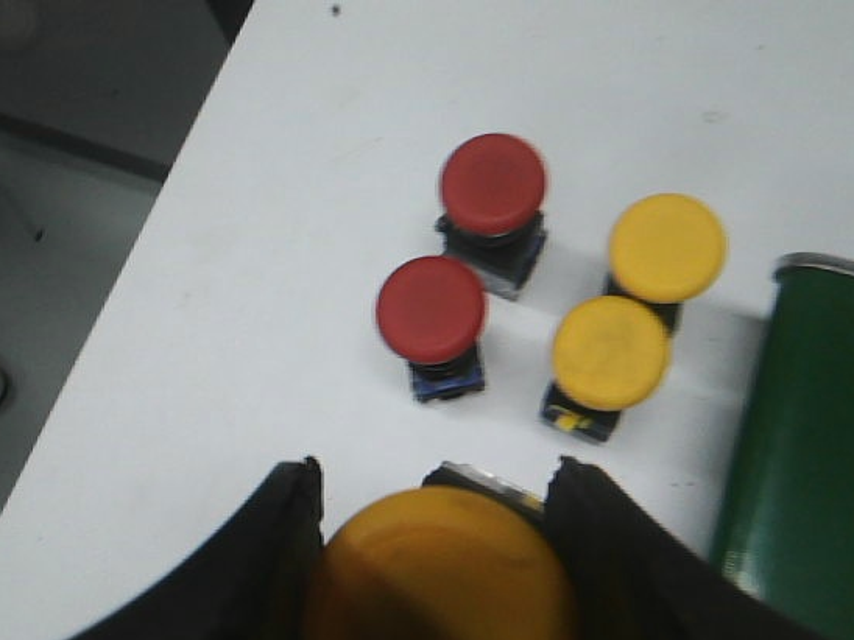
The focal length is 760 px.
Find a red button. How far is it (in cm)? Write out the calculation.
Location: (432, 302)
Opposite edges: (376, 310), (485, 310)
Size in the image = 485 − 376 = 109 px
Actual size ≈ 3.7 cm
Distance = focal length × actual size ÷ size in the image = 760 × 3.7 ÷ 109 = 25.8 cm
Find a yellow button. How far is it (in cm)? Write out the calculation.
Location: (669, 240)
Opposite edges: (610, 248), (725, 248)
Size in the image = 725 − 610 = 115 px
Actual size ≈ 3.7 cm
Distance = focal length × actual size ÷ size in the image = 760 × 3.7 ÷ 115 = 24.5 cm
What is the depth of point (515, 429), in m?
0.318
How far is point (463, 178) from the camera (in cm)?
26.7
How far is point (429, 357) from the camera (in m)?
0.253
